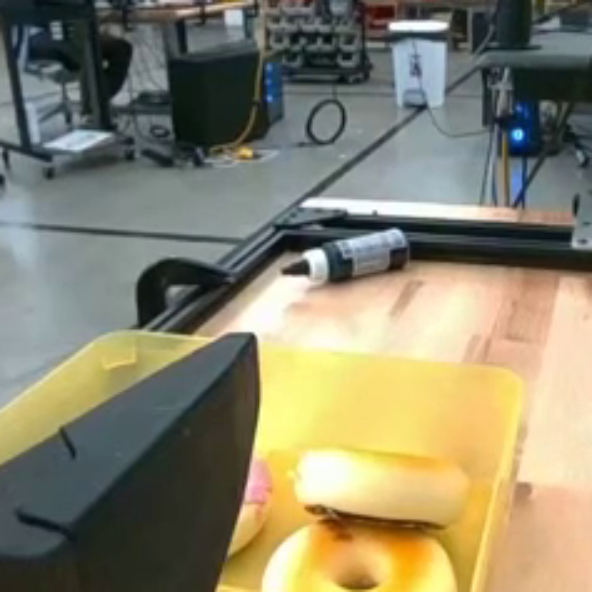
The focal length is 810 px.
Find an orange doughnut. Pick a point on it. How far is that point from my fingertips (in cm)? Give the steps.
Where the fingertips would meet: at (474, 361), depth ≈ 11.0 cm
Orange doughnut: at (373, 570), depth ≈ 34.5 cm
Ahead = object depth − fingertip depth = 34.5 − 11.0 = 23.5 cm
Right of the fingertips ≈ -2.1 cm
Down from the fingertips ≈ 13.1 cm
Distance = √(ahead² + right² + down²) = √(23.5² + (-2.1)² + 13.1²) = 27.0 cm
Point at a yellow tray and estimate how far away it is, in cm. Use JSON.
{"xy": [338, 398], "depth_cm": 46.8}
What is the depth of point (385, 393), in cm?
45.9
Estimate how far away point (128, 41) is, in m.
4.987
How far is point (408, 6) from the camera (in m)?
5.306
